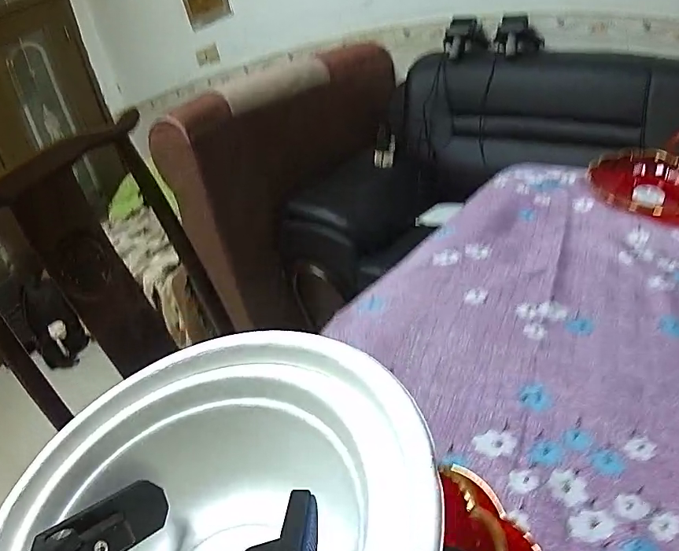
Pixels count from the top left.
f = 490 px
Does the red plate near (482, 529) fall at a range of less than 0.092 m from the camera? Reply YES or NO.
NO

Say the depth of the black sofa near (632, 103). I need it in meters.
approx. 1.16 m

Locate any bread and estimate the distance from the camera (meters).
no bread in view

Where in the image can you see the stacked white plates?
not found

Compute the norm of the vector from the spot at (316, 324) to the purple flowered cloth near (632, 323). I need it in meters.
approx. 1.28 m

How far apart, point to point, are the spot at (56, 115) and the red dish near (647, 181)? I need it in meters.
approx. 3.22 m

